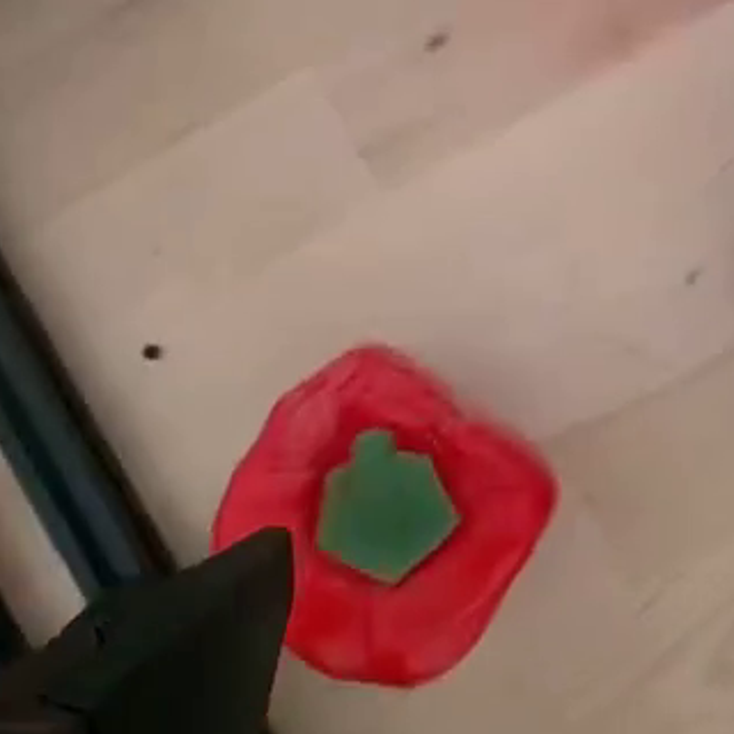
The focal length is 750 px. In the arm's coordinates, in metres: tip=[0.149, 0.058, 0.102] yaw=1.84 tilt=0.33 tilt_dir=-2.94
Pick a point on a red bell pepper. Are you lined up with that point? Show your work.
Red bell pepper: pixel (384, 540)
Spot straight below the gripper: (503, 511)
Error right in the picture ~ -0.024 m
Error up in the picture ~ -0.006 m
Picture right, in the arm's axes = (cos(yaw), sin(yaw)) = (cos(1.84), sin(1.84)) = (-0.266, 0.964)
Picture up, in the arm's axes = (-sin(yaw), cos(yaw)) = (-0.964, -0.266)
Move = error right * picture right + error up * picture up = -0.024 * (-0.266, 0.964) + (-0.006) * (-0.964, -0.266) = (0.012, -0.022) m
Goal = tip + move = (0.149, 0.058) + (0.012, -0.022) = (0.161, 0.036) m
Length of the move = sqrt(0.012**2 + (-0.022)**2) = 0.025 m
Lined up (within 0.02 m)? 0.025 >= 0.02, so no
